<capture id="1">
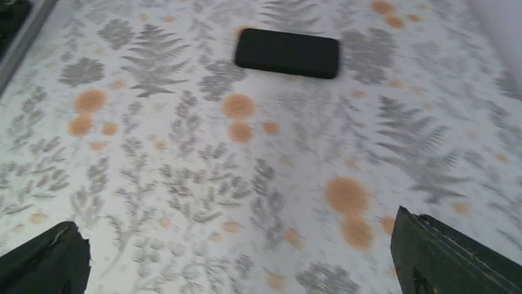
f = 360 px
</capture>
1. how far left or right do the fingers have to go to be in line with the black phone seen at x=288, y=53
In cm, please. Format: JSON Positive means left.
{"left_cm": -5.7}
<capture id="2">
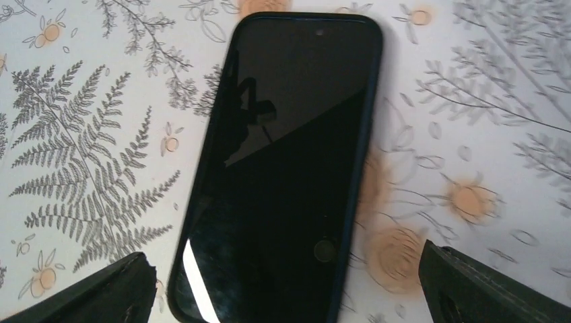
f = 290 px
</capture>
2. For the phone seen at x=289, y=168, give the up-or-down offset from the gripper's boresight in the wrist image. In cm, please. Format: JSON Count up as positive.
{"up_cm": 1.2}
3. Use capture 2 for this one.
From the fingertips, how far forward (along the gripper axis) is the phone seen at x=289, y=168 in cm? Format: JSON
{"result_cm": 4.9}
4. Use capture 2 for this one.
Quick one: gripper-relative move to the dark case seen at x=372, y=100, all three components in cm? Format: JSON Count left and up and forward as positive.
{"left_cm": -3.6, "up_cm": 4.1, "forward_cm": 6.2}
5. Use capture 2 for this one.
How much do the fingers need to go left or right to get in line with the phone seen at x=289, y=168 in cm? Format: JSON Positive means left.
{"left_cm": 0.2}
